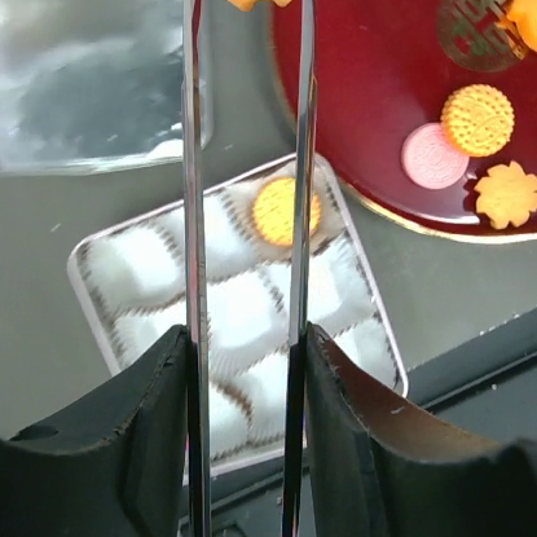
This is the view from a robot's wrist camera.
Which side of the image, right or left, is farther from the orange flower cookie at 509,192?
Left
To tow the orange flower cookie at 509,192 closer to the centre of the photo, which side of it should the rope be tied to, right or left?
Left
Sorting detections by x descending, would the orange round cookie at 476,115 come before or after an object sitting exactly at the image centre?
Before
